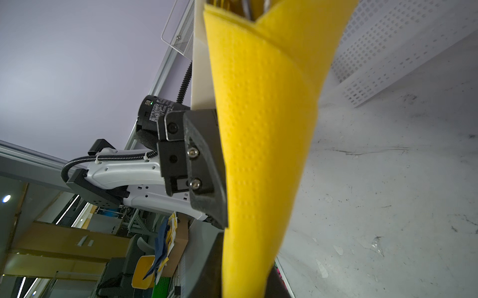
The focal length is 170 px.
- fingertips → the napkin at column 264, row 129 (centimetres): 7
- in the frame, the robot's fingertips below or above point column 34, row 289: above
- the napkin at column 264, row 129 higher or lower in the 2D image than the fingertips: higher
